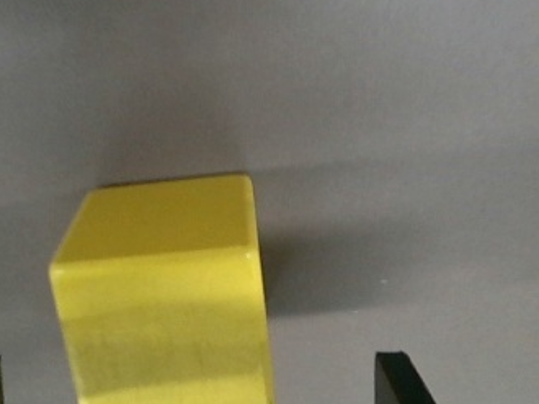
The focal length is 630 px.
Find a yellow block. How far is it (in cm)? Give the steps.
Location: (155, 278)
Endpoints: (59, 316), (263, 295)
Span in pixels = √((263 - 59)² + (316 - 295)²) = 205 px
Physical span ≈ 4.9 cm
Depth = focal length · physical span / span in pixels = 630 · 4.9 / 205 = 15.1 cm
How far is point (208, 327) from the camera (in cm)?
15.1
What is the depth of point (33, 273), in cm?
20.0
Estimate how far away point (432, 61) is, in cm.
17.9
